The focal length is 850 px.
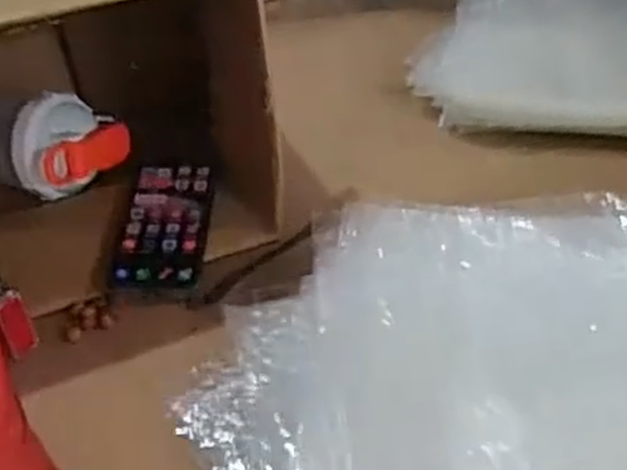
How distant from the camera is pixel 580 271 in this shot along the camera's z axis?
1.973 feet

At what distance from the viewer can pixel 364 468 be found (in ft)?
1.565

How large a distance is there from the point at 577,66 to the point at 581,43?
3.6cm

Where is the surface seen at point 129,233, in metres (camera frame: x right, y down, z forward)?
(-0.154, -0.002, 0.718)

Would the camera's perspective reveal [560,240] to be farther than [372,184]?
No

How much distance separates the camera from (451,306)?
58.1 cm

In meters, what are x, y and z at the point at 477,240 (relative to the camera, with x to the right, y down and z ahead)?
(0.123, 0.004, 0.639)

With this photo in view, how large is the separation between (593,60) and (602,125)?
0.073 m

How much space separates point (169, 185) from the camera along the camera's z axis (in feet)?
2.482

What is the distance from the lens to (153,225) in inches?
28.52

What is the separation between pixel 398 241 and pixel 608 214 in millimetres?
166

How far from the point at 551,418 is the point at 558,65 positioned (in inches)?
16.31

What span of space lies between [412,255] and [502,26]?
0.376m

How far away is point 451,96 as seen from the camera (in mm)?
823

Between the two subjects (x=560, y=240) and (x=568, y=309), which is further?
(x=560, y=240)

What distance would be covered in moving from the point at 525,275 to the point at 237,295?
228 mm

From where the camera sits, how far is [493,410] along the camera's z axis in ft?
1.679

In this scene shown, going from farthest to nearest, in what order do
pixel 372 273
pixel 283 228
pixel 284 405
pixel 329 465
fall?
pixel 283 228 → pixel 372 273 → pixel 284 405 → pixel 329 465

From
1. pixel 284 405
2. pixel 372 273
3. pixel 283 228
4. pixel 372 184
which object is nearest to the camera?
pixel 284 405

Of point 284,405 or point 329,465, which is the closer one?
point 329,465

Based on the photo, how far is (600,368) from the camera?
534mm

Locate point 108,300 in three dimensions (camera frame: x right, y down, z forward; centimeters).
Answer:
(-16.1, 5.2, 67.5)

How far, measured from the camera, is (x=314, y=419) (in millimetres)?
517
